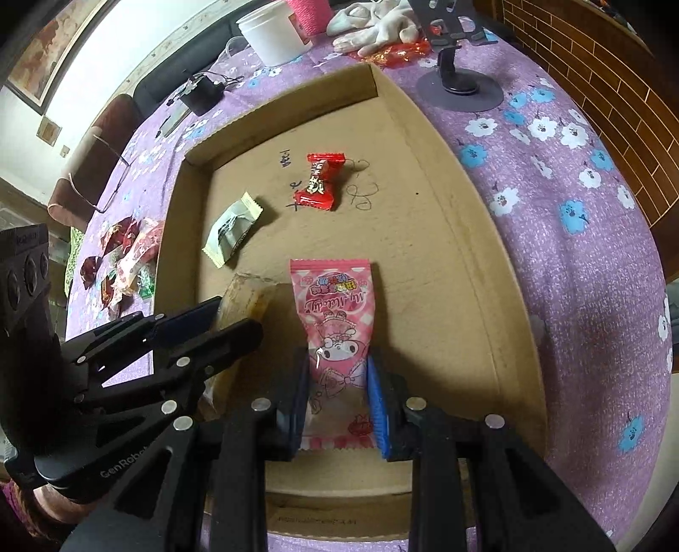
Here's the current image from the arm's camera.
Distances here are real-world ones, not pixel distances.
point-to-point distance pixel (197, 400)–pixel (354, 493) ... 4 in
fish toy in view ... no
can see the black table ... no
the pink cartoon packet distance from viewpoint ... 5 in
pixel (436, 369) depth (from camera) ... 5 in
